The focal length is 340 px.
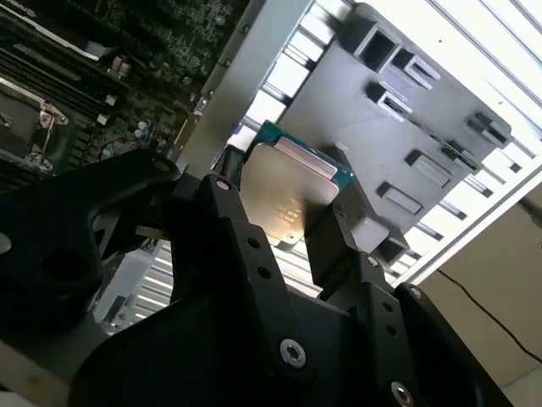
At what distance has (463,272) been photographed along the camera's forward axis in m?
1.65

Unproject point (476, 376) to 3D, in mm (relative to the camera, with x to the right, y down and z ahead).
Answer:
(53, 45, 85)

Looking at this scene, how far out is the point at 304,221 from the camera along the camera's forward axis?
5.93 inches

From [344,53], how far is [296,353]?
0.30 m

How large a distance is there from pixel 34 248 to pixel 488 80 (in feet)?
1.32

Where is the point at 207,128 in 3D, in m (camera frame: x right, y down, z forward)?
(-0.031, -0.037, 0.166)

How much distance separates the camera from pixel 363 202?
262 millimetres

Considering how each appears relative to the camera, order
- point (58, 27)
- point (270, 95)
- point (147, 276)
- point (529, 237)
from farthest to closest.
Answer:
point (529, 237)
point (147, 276)
point (270, 95)
point (58, 27)

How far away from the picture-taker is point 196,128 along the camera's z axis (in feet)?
0.54

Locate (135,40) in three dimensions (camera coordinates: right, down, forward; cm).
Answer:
(-11.2, -13.5, 27.6)

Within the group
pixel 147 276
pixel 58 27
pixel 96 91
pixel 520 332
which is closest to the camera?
pixel 58 27

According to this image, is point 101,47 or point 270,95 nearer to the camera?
point 101,47

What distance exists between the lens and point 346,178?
0.465ft

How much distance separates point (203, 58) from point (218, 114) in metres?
0.15

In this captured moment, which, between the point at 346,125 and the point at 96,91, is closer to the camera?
the point at 96,91

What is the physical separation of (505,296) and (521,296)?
0.295 feet

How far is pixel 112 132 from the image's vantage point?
318 mm

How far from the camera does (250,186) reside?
0.462 ft

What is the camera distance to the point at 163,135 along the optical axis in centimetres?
32.1

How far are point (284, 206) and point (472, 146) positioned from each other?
1.016 feet

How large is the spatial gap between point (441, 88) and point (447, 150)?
0.224 feet

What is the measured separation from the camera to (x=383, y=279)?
0.11m

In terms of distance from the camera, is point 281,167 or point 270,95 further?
point 270,95
